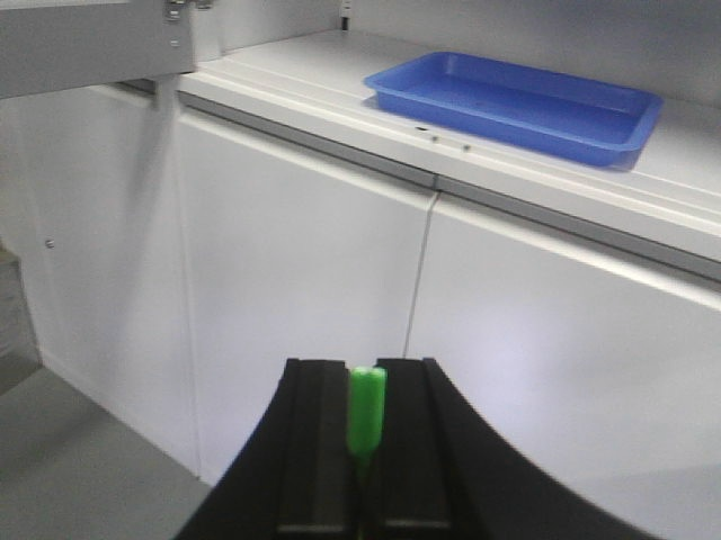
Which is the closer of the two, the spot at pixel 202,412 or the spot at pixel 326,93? The spot at pixel 326,93
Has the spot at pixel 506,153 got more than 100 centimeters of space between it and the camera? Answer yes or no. No
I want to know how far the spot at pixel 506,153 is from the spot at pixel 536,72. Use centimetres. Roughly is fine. 26 centimeters
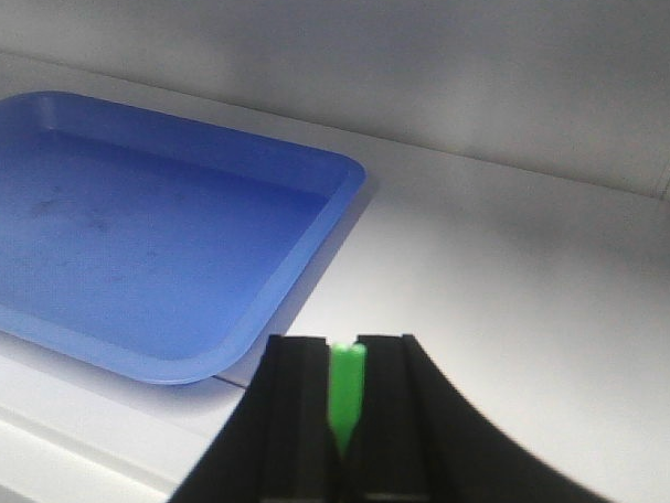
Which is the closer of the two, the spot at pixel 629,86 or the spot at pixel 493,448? The spot at pixel 493,448
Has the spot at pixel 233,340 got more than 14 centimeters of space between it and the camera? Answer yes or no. Yes
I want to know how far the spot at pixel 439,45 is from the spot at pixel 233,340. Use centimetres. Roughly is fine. 37 centimeters
